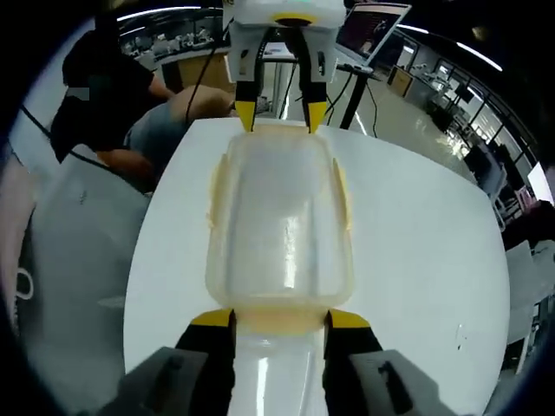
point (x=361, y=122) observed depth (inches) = 70
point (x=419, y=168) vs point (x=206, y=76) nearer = point (x=419, y=168)
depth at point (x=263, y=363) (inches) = 6
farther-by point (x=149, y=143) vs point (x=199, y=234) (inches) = 11
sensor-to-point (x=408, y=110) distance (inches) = 93
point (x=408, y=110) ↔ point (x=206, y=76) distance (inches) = 137
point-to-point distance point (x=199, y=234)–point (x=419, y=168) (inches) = 20
